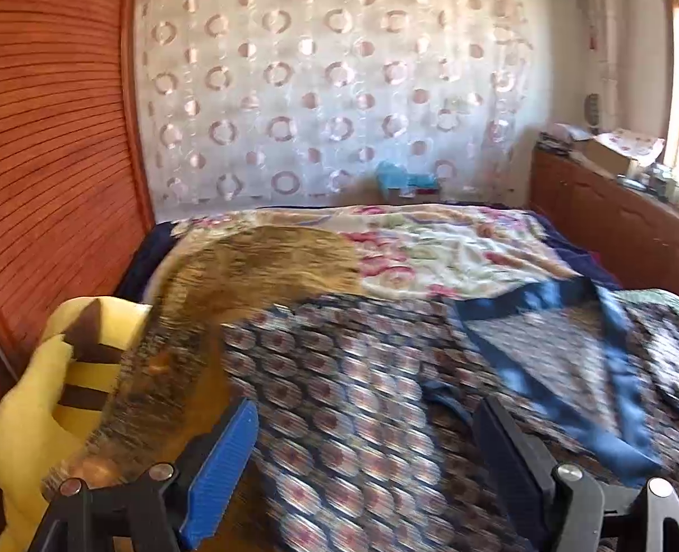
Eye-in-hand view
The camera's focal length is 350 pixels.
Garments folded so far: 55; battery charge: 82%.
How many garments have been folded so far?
So far, 55 garments have been folded.
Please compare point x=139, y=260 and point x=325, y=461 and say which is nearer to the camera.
point x=325, y=461
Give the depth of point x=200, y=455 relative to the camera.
75mm
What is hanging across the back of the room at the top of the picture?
It is a pale, sheer curtain.
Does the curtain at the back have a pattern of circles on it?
Yes, it does.
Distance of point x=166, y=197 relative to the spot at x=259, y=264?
1940mm
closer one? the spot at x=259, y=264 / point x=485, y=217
the spot at x=259, y=264
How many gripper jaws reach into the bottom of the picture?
Two jaws.
